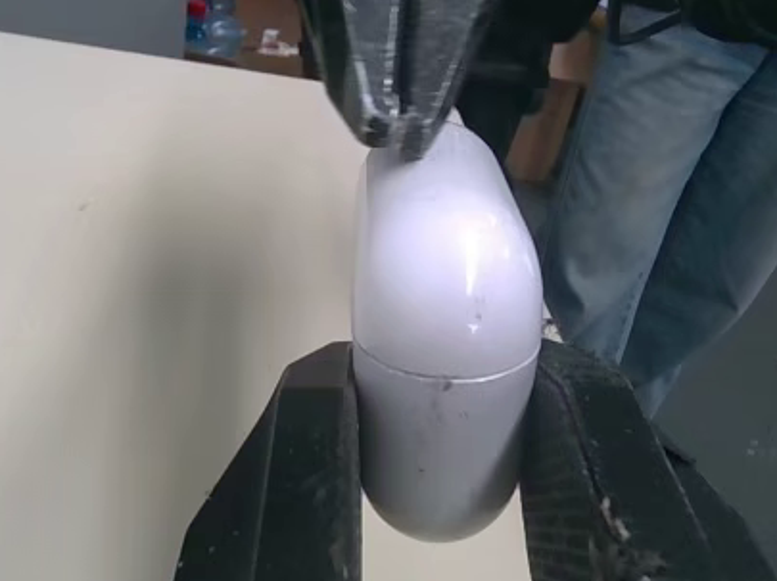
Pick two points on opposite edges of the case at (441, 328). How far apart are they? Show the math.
Real size ≈ 2.0 cm
Edges: (352, 328), (541, 328)
Size in the image = 541 - 352 = 189 px
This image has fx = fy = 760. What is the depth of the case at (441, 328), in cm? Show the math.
Distance = focal length * real size / size in the image = 760 * 2.0 / 189 = 8.0 cm
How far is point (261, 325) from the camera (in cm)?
28.2
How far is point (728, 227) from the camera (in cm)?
95.1
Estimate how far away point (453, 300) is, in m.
0.08
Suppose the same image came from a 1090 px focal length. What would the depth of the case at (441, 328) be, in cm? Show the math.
Distance = focal length * real size / size in the image = 1090 * 2.0 / 189 = 11.5 cm
